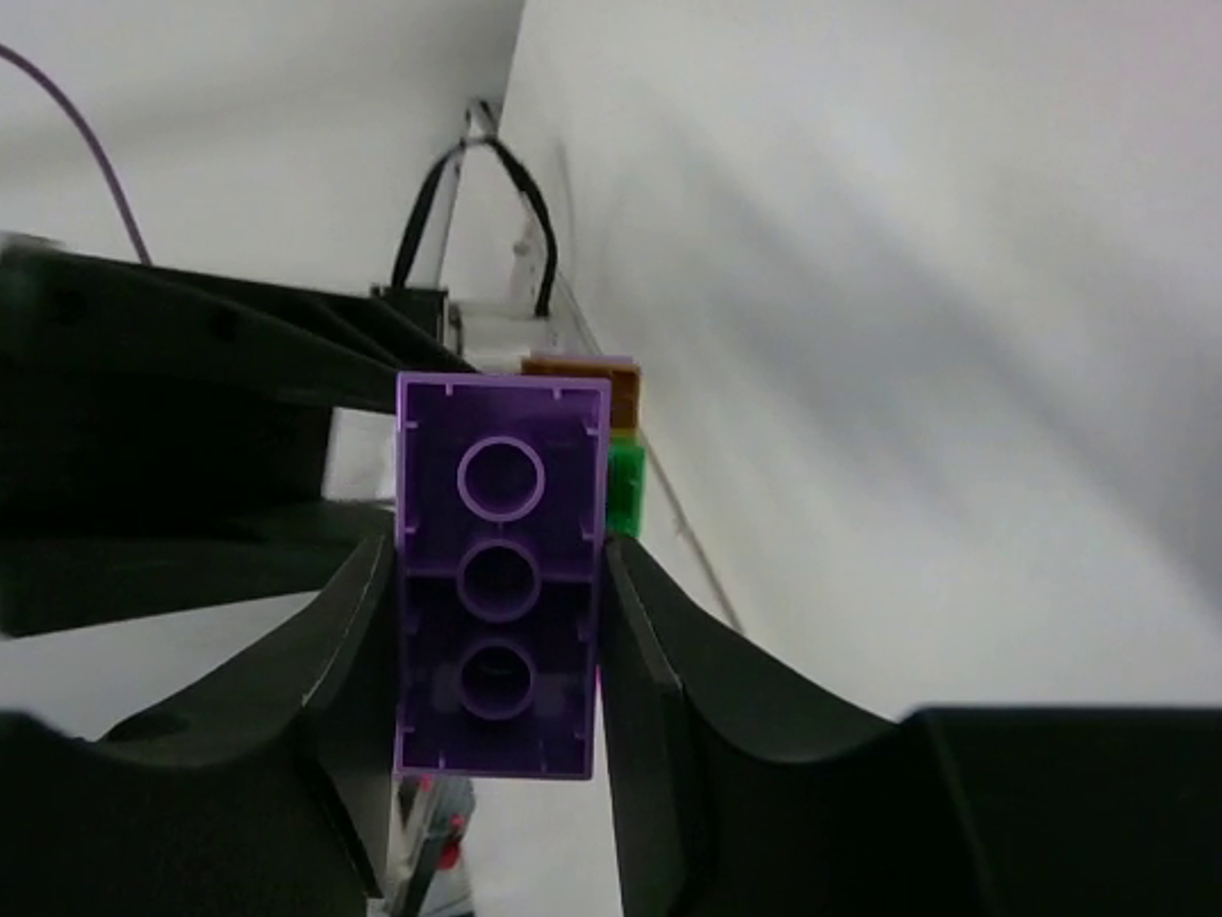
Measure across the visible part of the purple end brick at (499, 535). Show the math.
Actual size ≈ 6.2 cm
Endpoints: (495, 773), (503, 375)
Apparent size = √((503 − 495)² + (773 − 375)²) = 398 px
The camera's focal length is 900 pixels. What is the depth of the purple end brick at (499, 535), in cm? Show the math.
Depth = focal length × actual size ÷ apparent size = 900 × 6.2 ÷ 398 = 14.0 cm
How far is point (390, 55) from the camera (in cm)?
85.4
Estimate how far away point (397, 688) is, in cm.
12.7
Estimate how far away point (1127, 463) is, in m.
0.261
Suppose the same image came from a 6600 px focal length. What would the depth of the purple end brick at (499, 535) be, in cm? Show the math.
Depth = focal length × actual size ÷ apparent size = 6600 × 6.2 ÷ 398 = 102.8 cm
